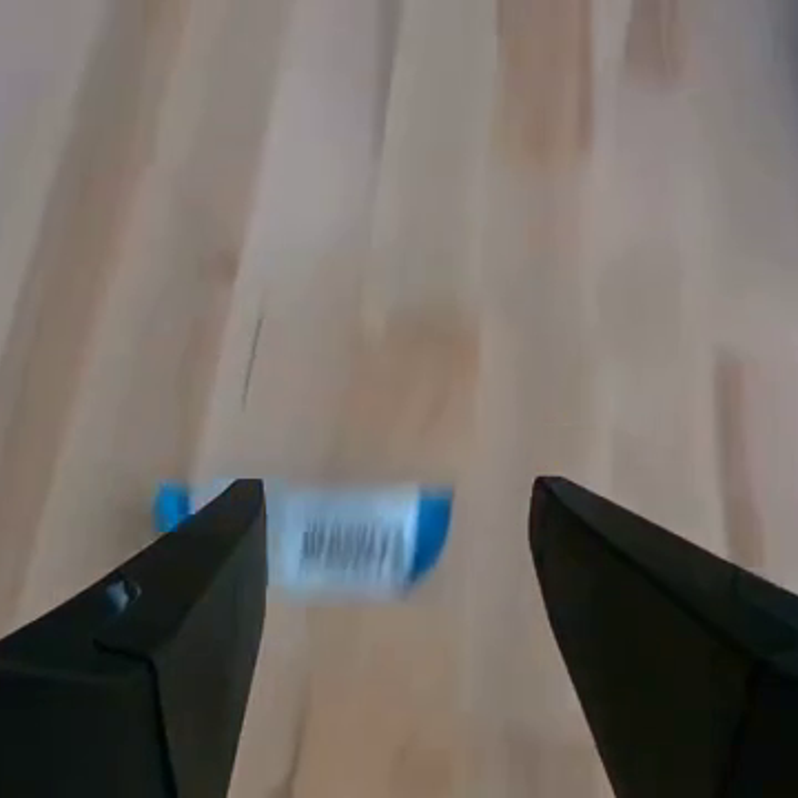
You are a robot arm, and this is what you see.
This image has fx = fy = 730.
Report the horizontal and vertical correction that brings the gripper in line with the blue-and-white bar seen at <309, 535>. Answer in millimetres. Use a full sentence.
Pointing the fingers straight at the blue-and-white bar seen at <309, 535> calls for a shift of 24 millimeters to the left and 58 millimeters down.

What's the approach-axis offset to the blue-and-white bar seen at <309, 535> from the fingertips, in millimetres? Use a full sentence.
The approach depth from the fingertips to the blue-and-white bar seen at <309, 535> is about 91 millimeters.

